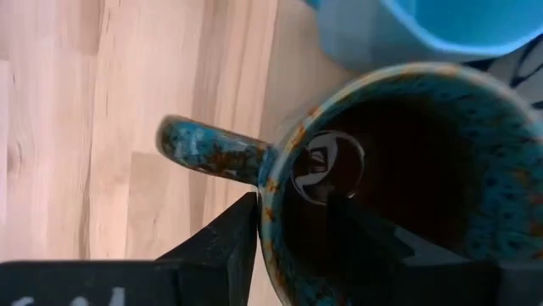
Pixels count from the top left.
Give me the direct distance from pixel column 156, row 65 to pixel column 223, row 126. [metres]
0.10 metres.
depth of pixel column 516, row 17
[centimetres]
11 centimetres.
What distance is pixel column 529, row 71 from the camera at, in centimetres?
12 centimetres.
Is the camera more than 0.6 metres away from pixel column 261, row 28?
Nope.
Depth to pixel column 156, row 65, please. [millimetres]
318 millimetres.
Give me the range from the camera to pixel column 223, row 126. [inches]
13 inches.
